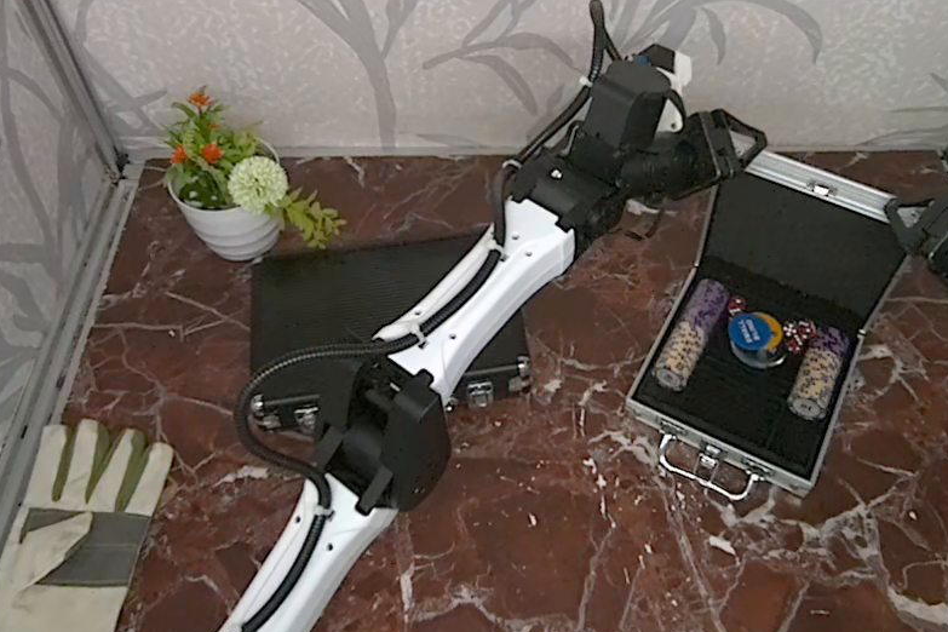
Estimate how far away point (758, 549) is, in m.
0.890
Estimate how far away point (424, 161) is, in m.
1.232
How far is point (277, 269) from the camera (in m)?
1.087
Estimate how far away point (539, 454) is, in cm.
95.4
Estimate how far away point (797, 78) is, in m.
1.189
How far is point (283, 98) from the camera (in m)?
1.204
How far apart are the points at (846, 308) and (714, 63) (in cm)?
36.7
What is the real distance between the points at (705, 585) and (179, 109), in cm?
76.4
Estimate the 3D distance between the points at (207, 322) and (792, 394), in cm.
67.6
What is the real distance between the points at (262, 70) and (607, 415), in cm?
62.2
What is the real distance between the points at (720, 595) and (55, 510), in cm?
66.9
